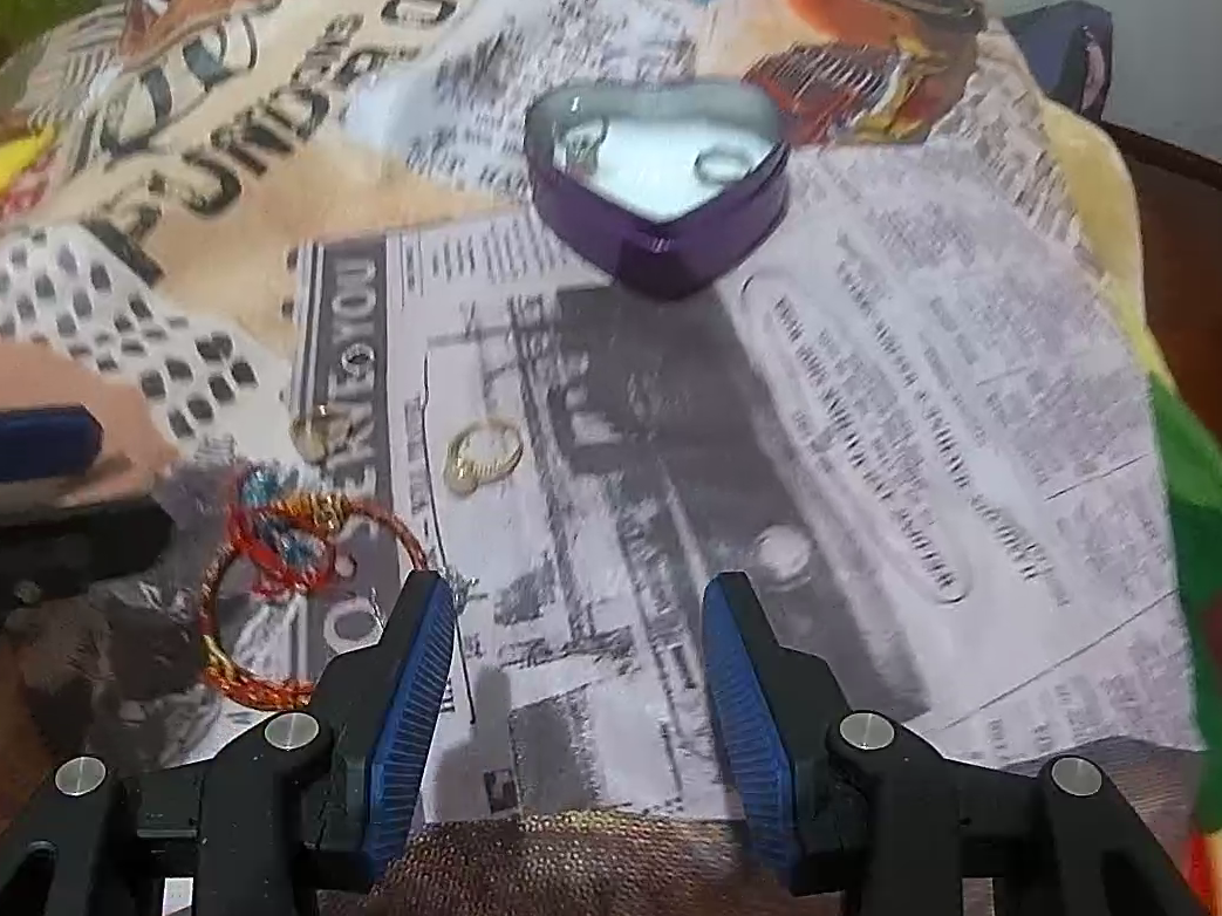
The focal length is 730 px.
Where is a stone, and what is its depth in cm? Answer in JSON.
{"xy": [484, 457], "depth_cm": 19.3}
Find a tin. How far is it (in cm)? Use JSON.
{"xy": [663, 217], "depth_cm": 21.7}
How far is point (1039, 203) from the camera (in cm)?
29.3
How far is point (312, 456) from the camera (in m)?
0.20
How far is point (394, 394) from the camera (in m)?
0.21
